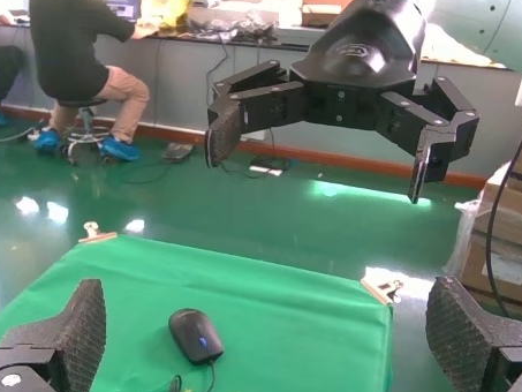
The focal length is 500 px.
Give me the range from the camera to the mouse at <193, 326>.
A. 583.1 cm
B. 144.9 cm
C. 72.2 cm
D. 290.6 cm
C. 72.2 cm

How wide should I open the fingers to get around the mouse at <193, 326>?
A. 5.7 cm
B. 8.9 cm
A. 5.7 cm

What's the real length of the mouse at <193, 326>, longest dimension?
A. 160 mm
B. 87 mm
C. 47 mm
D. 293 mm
B. 87 mm

